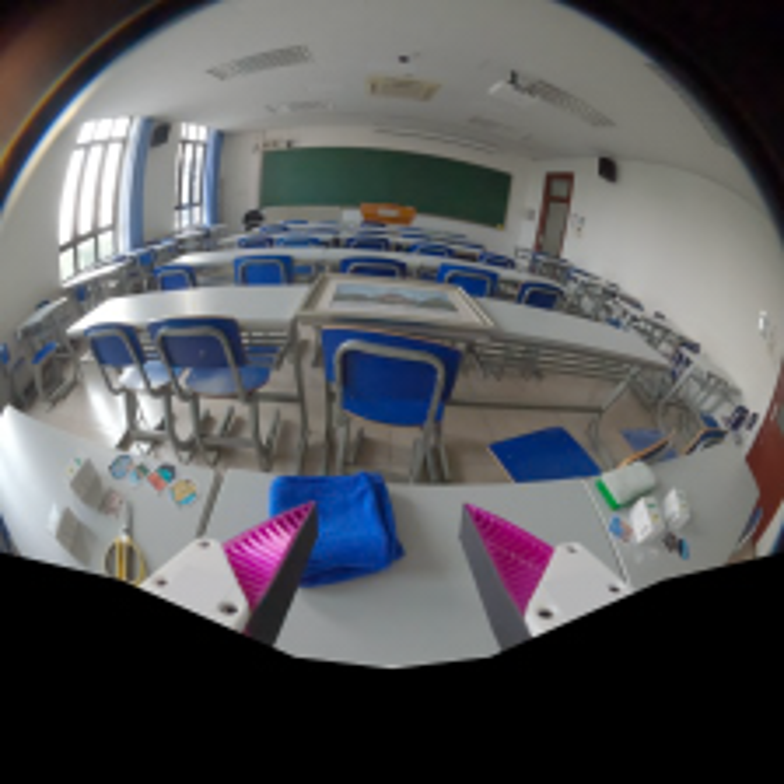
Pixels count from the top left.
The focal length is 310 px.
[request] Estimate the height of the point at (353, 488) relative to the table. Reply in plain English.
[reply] Its height is 1.9 centimetres.
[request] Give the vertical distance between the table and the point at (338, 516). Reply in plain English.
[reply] It's 1.8 centimetres up.
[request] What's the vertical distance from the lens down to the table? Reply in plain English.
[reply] The camera is at 35.7 centimetres.
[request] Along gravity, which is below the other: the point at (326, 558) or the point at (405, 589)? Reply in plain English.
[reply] It's the point at (405, 589).
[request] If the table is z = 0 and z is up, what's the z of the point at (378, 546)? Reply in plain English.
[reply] Its height is 4.2 centimetres.
